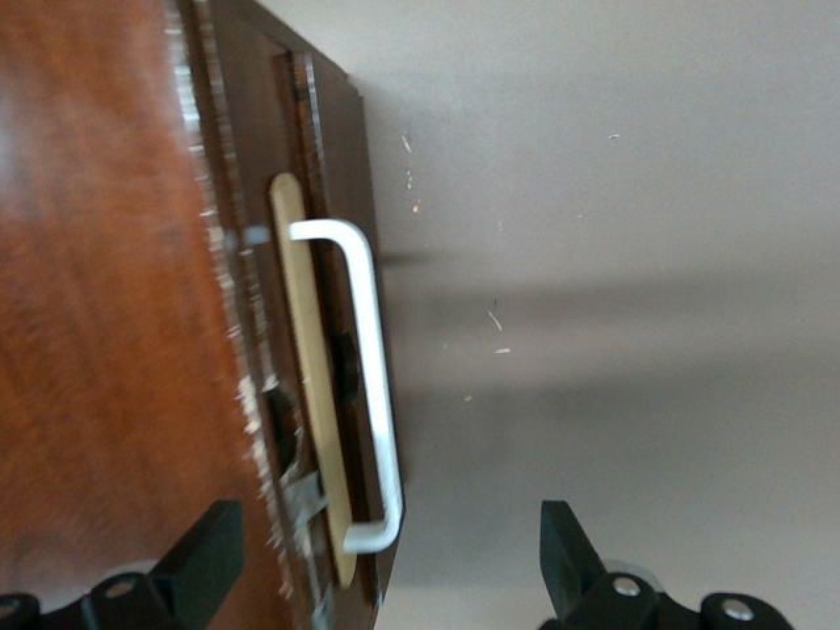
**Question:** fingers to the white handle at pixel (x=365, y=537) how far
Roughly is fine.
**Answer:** Roughly 10 centimeters.

